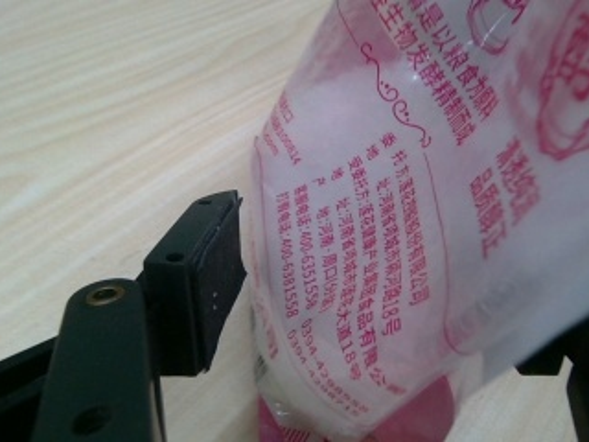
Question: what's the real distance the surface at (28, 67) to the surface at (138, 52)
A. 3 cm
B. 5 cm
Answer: B.

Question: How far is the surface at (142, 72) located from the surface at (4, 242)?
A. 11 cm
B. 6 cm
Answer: A.

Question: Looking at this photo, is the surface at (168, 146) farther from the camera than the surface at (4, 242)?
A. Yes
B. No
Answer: A.

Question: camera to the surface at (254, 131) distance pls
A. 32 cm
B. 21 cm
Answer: B.

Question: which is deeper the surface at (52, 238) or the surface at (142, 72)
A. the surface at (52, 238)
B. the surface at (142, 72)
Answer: B.

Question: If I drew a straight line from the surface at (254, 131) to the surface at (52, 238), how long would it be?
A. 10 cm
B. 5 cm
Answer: A.

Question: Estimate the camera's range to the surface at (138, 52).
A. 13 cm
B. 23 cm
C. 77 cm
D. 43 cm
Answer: B.

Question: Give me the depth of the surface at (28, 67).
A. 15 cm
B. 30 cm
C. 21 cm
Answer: C.

